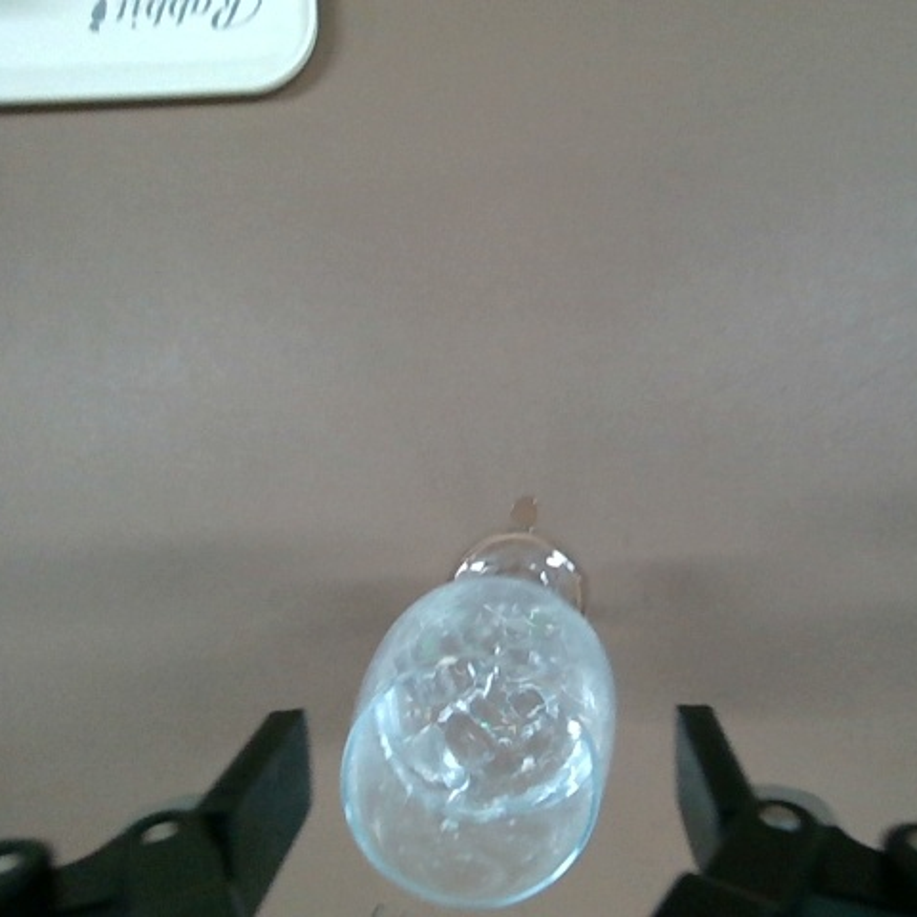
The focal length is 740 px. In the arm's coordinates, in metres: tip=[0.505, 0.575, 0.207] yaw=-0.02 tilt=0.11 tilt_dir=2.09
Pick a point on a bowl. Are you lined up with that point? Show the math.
Bowl: pixel (482, 767)
Spot straight below the gripper: (504, 690)
Error right in the picture ≈ -0.005 m
Error up in the picture ≈ -0.016 m
Picture right, in the arm's axes = (cos(yaw), sin(yaw)) = (cos(-0.02), sin(-0.02)) = (1.000, -0.020)
Picture up, in the arm's axes = (-sin(yaw), cos(yaw)) = (0.020, 1.000)
Move = error right × picture right + error up × picture up = -0.005 × (1.000, -0.020) + (-0.016) × (0.020, 1.000) = (-0.005, -0.016) m
Goal = tip + move = (0.505, 0.575) + (-0.005, -0.016) = (0.500, 0.559) m
Length of the move = √((-0.005)² + (-0.016)²) = 0.017 m
Lined up (within 0.02 m)? 0.017 < 0.02, so yes
